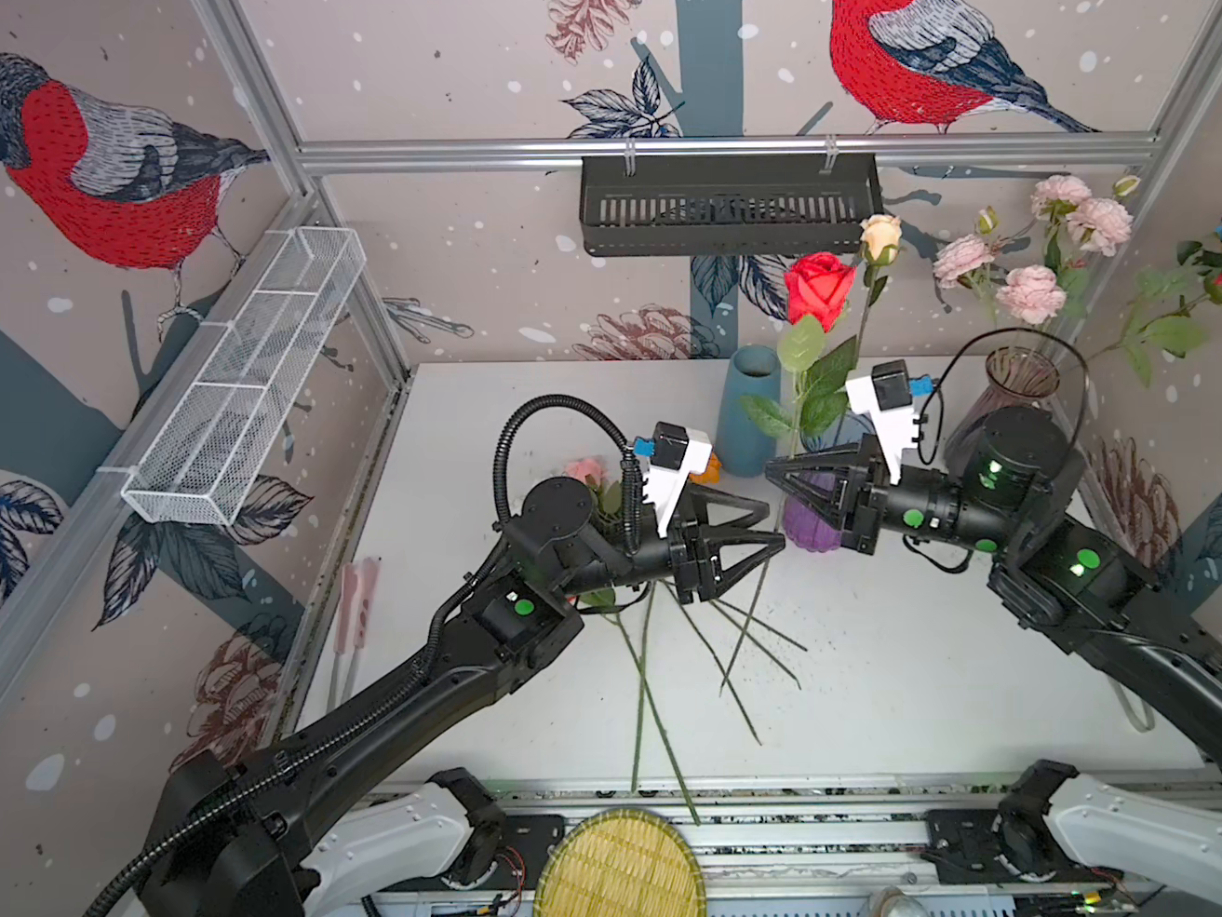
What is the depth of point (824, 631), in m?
0.916
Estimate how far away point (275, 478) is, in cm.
93.9
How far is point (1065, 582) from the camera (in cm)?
48.2
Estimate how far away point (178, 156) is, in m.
0.778
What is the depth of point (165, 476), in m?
0.692
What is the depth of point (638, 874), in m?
0.722
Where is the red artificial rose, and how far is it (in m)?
(1160, 318), 0.814 m
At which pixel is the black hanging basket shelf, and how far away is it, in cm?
(700, 201), 110.3 cm
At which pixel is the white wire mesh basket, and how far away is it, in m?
(196, 478), 0.702 m
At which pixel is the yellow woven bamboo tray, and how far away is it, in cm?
(620, 907), 70.4 cm
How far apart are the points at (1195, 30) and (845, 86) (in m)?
0.437
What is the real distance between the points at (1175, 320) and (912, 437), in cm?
49.1
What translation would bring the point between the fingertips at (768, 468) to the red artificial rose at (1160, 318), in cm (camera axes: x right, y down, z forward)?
49.8, -16.6, 21.7
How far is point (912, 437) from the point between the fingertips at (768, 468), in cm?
12.5
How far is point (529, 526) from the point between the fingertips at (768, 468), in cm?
21.1
